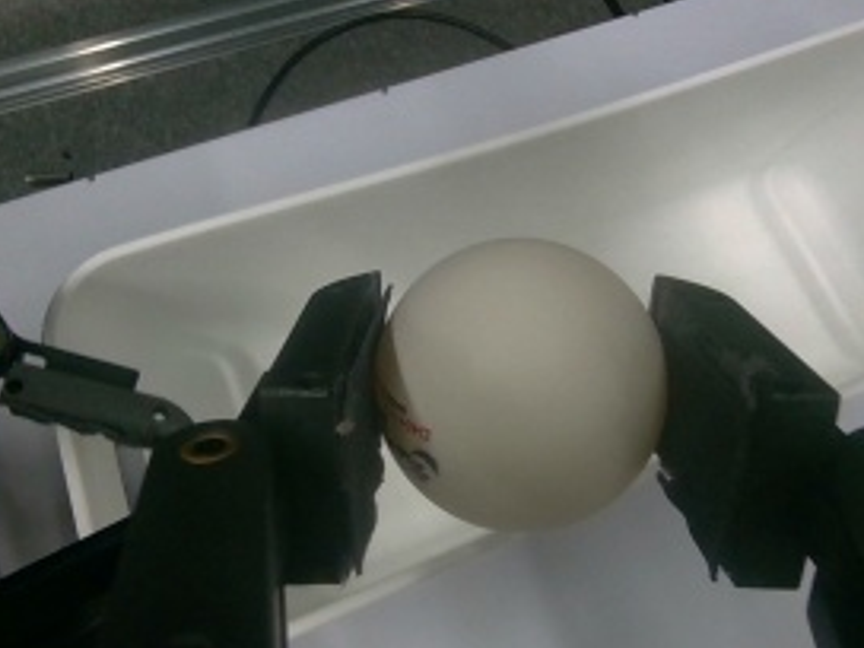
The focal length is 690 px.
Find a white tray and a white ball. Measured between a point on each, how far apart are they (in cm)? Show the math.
White tray: at (862, 179), depth: about 26.2 cm
White ball: at (465, 385), depth: about 8.3 cm
Offset in the image plane: about 16.6 cm
Depth offset = 26.2 - 8.3 = 17.9 cm
Total distance = sqrt(offset in the image plane^2 + depth offset^2) = sqrt(16.6^2 + 17.9^2) = 24.4 cm
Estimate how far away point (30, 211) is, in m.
0.280
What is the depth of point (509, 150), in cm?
19.1
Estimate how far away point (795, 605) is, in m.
0.240
